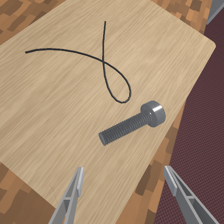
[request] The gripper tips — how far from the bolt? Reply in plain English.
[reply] I estimate 4.3 in.
